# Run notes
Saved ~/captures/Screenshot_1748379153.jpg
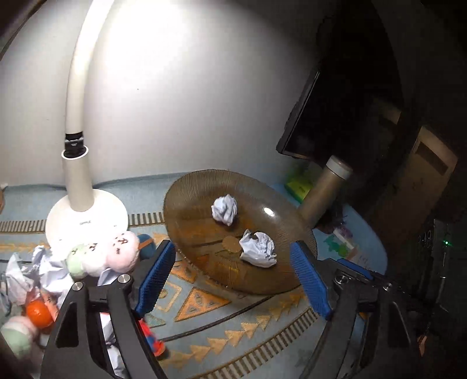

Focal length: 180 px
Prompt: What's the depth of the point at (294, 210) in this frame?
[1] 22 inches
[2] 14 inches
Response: [2] 14 inches

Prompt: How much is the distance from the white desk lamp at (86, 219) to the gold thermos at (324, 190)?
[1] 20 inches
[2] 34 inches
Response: [1] 20 inches

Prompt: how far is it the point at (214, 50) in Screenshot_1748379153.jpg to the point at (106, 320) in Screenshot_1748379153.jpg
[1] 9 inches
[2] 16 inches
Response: [2] 16 inches

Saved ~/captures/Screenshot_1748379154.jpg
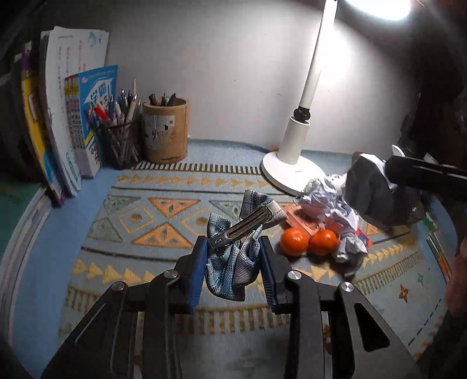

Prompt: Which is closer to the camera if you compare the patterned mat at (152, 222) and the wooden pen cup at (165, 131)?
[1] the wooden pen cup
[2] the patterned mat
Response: [2] the patterned mat

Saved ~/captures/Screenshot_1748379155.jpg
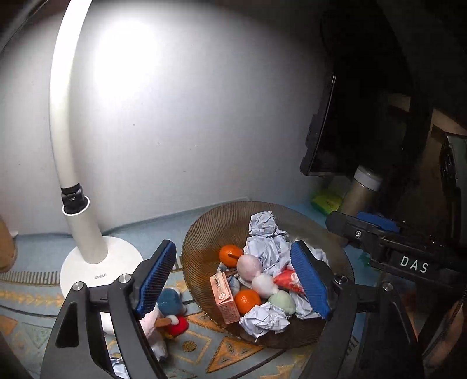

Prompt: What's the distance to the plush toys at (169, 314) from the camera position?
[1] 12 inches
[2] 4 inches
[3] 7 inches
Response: [3] 7 inches

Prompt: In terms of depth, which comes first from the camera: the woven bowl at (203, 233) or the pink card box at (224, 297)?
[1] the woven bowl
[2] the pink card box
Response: [2] the pink card box

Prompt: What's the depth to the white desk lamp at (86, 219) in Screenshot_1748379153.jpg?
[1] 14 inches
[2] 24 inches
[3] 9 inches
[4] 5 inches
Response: [3] 9 inches

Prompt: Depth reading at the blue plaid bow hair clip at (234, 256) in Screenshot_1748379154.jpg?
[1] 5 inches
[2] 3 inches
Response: [1] 5 inches

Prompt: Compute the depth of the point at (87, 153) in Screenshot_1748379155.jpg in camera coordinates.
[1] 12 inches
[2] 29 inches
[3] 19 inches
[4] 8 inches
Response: [4] 8 inches

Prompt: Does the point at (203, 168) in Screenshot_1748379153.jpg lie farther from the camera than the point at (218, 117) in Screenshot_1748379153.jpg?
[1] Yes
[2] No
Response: [1] Yes

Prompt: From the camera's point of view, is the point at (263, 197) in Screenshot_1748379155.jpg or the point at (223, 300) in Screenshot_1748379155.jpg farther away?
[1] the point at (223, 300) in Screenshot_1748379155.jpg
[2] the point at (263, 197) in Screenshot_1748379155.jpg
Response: [2] the point at (263, 197) in Screenshot_1748379155.jpg

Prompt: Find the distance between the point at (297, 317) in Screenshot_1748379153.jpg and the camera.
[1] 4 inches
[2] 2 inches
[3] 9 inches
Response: [3] 9 inches

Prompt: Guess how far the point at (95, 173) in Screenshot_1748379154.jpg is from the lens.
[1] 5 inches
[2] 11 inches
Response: [2] 11 inches

